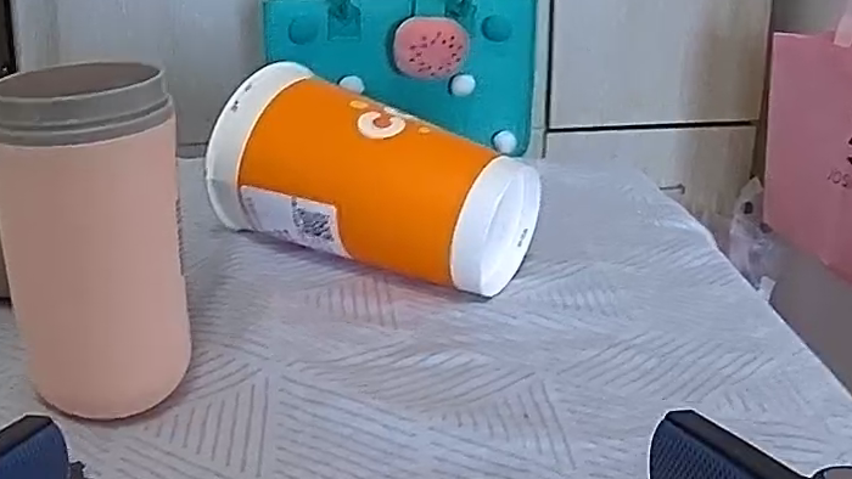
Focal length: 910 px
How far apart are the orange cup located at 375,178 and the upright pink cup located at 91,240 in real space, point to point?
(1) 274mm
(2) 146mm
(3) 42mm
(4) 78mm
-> 2
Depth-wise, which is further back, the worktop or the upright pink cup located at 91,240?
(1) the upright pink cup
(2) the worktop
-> 2
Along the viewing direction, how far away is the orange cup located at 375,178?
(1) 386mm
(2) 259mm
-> 1
